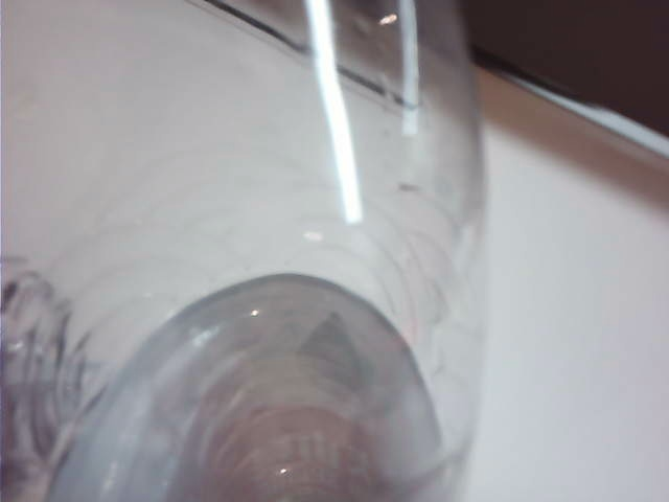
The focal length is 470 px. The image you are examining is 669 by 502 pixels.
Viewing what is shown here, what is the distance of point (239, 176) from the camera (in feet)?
1.06

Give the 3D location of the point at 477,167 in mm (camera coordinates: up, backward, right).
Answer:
(67, -388, 112)

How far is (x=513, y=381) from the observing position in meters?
0.26

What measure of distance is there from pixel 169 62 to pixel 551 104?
0.37 m

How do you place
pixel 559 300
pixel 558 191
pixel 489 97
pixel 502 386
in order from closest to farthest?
pixel 502 386 → pixel 559 300 → pixel 558 191 → pixel 489 97

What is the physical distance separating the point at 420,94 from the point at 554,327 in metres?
0.25

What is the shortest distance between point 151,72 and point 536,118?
34.8 centimetres

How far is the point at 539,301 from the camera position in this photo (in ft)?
1.00

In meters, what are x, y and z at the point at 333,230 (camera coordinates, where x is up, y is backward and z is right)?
(0.013, -0.316, -0.004)

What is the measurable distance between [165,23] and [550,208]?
0.36 meters

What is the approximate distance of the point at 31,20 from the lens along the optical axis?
0.38m

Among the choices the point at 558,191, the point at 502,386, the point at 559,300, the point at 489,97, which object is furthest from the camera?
the point at 489,97

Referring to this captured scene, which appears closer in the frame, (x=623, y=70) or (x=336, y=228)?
(x=336, y=228)

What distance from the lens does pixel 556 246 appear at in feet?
1.12

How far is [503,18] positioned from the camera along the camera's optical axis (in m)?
0.45

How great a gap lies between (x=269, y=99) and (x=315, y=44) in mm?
108

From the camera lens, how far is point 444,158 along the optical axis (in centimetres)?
38.9

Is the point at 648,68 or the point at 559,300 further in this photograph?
the point at 648,68

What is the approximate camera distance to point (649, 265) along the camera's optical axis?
0.35 metres

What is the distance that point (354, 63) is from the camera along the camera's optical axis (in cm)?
45.0

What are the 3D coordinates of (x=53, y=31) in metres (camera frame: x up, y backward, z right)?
(0.171, -0.374, -0.226)

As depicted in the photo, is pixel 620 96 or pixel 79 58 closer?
pixel 79 58

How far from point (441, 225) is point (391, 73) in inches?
7.57
